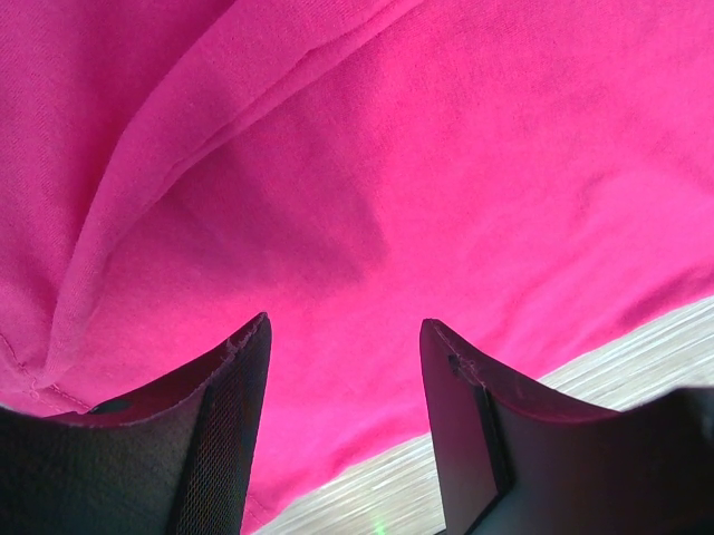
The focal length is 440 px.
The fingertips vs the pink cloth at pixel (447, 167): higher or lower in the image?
Lower
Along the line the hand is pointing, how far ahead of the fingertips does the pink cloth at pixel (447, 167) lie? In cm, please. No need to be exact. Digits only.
4
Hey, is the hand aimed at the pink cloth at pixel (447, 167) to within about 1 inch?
No
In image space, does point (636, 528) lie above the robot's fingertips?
No
